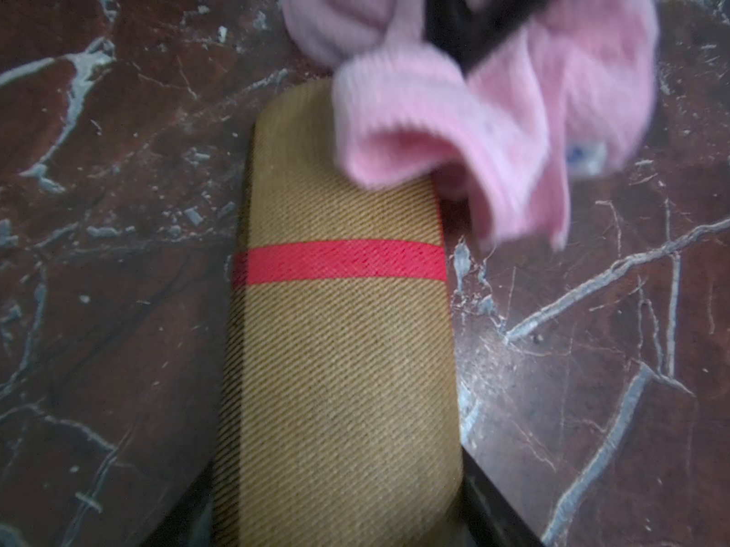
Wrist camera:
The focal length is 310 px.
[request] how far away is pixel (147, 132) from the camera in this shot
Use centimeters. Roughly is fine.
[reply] 11
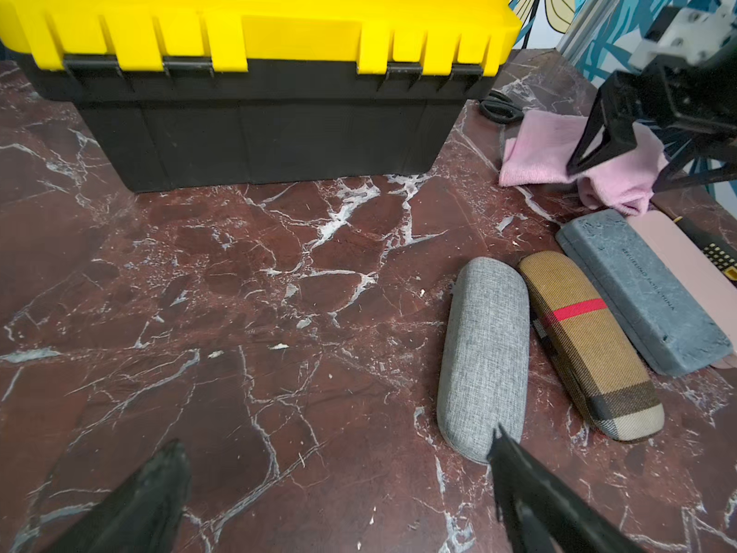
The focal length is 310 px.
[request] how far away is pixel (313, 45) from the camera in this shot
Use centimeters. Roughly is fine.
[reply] 21
